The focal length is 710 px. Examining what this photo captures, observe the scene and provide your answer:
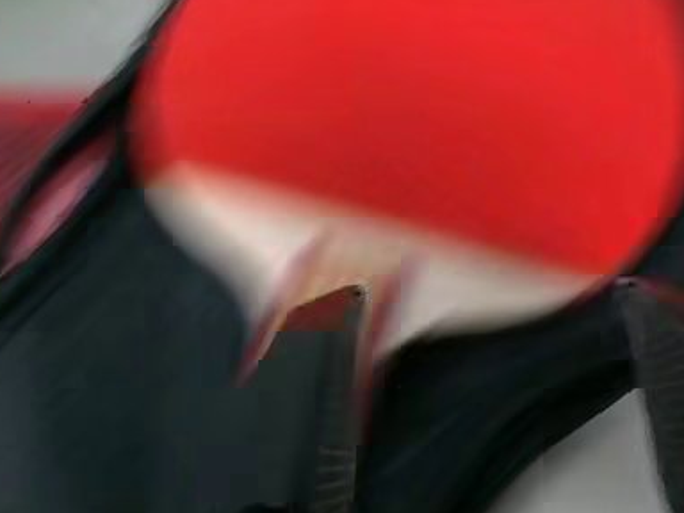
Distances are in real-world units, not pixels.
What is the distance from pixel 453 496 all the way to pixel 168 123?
0.391 ft

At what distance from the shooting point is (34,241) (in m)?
0.189

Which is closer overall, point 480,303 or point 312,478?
point 312,478

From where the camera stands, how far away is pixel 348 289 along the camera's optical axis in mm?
99

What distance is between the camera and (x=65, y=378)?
171 millimetres

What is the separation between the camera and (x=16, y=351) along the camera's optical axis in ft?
0.575

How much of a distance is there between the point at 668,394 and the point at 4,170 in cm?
18.4

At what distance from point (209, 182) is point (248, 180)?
0.010 meters

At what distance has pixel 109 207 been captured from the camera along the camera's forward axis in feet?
0.625

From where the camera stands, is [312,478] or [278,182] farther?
[278,182]

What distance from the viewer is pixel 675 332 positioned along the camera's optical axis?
0.081 meters

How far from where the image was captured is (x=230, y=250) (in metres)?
0.177

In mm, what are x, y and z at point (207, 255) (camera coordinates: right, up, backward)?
(-33, 0, -179)

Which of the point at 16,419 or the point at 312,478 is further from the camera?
the point at 16,419

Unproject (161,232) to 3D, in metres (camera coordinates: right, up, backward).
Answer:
(-0.046, 0.006, -0.185)

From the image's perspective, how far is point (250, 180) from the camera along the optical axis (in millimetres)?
182

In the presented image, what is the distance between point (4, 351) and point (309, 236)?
3.03 inches

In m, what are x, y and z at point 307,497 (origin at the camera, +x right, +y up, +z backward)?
(-0.003, -0.022, -0.064)

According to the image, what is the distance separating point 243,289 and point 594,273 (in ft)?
0.271

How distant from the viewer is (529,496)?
0.142m
